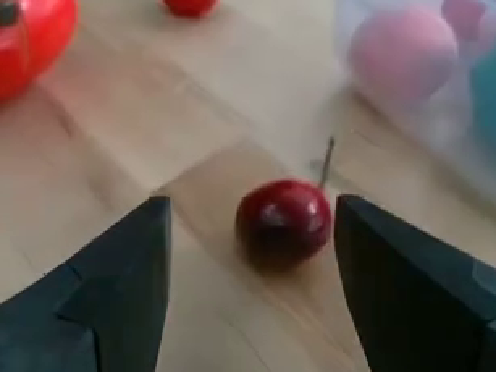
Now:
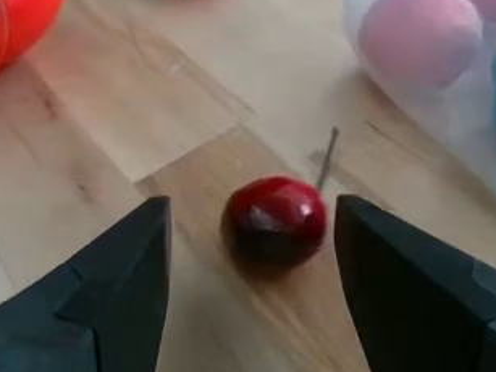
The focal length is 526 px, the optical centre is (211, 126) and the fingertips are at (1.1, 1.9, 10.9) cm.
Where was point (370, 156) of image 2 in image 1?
[364, 162]
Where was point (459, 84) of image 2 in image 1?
[440, 95]
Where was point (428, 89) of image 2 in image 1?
[413, 101]
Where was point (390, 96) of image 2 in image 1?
[378, 108]
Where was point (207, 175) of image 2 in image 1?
[217, 183]
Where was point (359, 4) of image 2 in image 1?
[348, 26]
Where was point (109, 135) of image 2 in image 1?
[123, 149]
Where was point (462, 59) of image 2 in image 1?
[442, 73]
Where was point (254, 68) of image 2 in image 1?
[253, 86]
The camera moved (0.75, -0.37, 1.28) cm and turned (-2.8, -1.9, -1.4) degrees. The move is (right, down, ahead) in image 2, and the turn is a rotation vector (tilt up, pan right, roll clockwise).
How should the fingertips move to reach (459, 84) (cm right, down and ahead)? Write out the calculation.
In image 1: (440, 95)
Lens distortion: small
Corrected for the turn = (440, 95) rotated by (2.8, 1.9, 1.4) degrees = (463, 74)
Disparity in y = 74 - 84 = -10 px
Pixels from centre = 74 - 126 = -52 px
Depth = (focal length * move down - pixels from centre * move ahead) / disparity = (526 * (-0.37) - (-52) * 1.28) / (-10) = (-194.62 - (-66.56)) / (-10) = -128.06 / (-10) = 12.8 cm
Right of the camera = (x - centre x) * depth / focal length = (459 - 211) * 12.8 / 526 = 6.0 cm
Down from the camera = (y - centre y) * depth / focal length = (84 - 126) * 12.8 / 526 = -1.0 cm
Offset = (right, down, depth) - fingertips = (6.0, -1.0, 12.8) - (1.1, 1.9, 10.9) = (4.9, -2.9, 1.9) cm
Between the fingers? no
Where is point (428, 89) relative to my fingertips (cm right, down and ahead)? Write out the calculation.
In image 1: (413, 101)
Lens distortion: small
Corrected for the turn = (413, 101) rotated by (2.8, 1.9, 1.4) degrees = (435, 80)
Disparity in y = 80 - 89 = -9 px, too small to triangulate
Depth ~ 13.9 cm
Right of the camera = (x - centre x) * depth / focal length = (428 - 211) * 13.9 / 526 = 5.7 cm
Down from the camera = (y - centre y) * depth / focal length = (89 - 126) * 13.9 / 526 = -1.0 cm
Offset = (right, down, depth) - fingertips = (5.7, -1.0, 13.9) - (1.1, 1.9, 10.9) = (4.6, -2.9, 3.0) cm
Between the fingers? no
